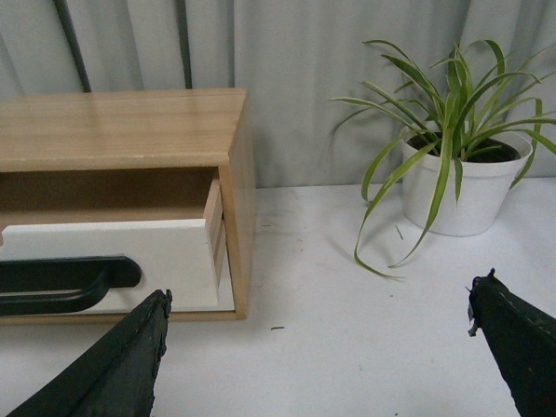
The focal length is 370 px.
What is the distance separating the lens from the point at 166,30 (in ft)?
1.767

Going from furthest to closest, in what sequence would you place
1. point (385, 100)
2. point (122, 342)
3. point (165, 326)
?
point (385, 100) → point (165, 326) → point (122, 342)

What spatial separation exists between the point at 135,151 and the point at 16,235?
0.121 metres

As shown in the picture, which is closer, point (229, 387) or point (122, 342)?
point (122, 342)

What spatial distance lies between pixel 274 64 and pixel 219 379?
460 mm

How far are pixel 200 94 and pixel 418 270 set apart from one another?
39.1 cm

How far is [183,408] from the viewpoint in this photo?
0.346 m

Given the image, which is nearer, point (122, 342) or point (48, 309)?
point (122, 342)

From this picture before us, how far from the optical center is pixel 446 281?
0.487 meters

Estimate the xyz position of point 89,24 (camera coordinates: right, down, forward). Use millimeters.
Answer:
(-275, -269, 534)

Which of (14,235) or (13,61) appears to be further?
(13,61)

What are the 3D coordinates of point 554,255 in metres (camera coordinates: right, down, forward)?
(0.393, 0.067, 0.526)

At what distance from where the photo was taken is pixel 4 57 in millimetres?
559

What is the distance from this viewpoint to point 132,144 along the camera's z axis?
350 millimetres

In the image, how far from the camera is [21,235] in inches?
9.89

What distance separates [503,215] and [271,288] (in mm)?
420

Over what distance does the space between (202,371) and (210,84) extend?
0.430m

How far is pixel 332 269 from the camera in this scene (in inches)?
20.28

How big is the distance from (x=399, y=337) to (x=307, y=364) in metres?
0.109

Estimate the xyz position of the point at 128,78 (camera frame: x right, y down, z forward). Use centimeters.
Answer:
(-24.1, -20.9, 59.1)

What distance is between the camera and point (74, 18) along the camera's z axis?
1.719 feet

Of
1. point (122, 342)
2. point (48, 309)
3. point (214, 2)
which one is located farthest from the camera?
point (214, 2)

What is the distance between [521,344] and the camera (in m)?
0.082
